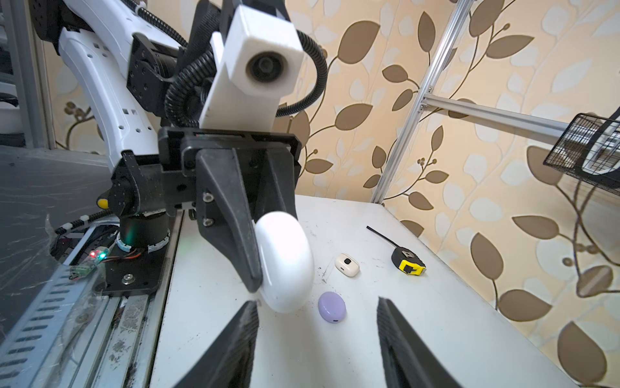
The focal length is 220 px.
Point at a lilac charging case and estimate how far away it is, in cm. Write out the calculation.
Location: (332, 309)
Edge pixels: (332, 292), (332, 322)
Apparent span = 322 - 292 = 30 px
Physical span: about 5.0 cm
Distance = focal length * physical span / apparent span = 220 * 5.0 / 30 = 36.7 cm
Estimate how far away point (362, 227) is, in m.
0.70
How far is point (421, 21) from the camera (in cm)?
69.1
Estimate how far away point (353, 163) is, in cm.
85.2
